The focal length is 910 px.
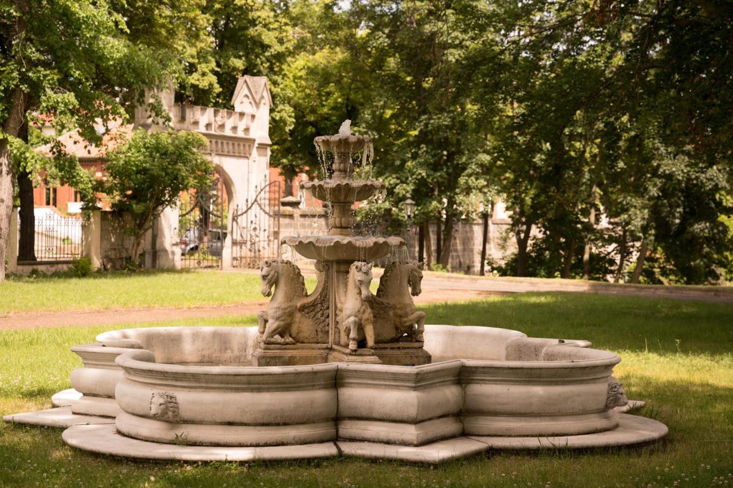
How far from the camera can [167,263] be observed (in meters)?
30.5

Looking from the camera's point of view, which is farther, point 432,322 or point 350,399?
point 432,322

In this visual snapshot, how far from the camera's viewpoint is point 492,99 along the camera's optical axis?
58.2 feet

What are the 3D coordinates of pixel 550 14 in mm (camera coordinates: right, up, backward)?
(4880, 6079, -24109)

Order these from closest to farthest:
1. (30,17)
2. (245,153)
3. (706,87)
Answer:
(706,87) < (30,17) < (245,153)

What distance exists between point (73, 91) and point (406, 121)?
1294 cm

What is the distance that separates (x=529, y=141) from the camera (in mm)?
17547

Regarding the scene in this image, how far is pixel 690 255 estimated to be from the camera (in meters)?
32.1

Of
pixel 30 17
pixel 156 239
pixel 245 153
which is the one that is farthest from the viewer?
pixel 245 153

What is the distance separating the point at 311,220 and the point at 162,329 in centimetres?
2602

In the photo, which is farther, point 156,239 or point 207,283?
point 156,239

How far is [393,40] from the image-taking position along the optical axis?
1153 inches

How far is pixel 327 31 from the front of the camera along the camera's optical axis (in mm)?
34406

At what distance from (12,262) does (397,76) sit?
13.4 metres

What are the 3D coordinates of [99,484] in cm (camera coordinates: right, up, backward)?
(-176, -159, -599)

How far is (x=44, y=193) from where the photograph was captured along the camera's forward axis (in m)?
56.2

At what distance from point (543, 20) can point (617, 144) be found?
10.8ft

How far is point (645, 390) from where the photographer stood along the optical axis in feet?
33.4

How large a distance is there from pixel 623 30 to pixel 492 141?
15.9 m

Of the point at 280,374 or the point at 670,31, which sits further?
the point at 670,31

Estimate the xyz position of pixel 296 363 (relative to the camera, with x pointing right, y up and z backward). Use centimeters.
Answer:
(-65, -112, -855)

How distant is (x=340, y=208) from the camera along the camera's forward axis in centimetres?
920

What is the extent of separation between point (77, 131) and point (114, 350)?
722 inches
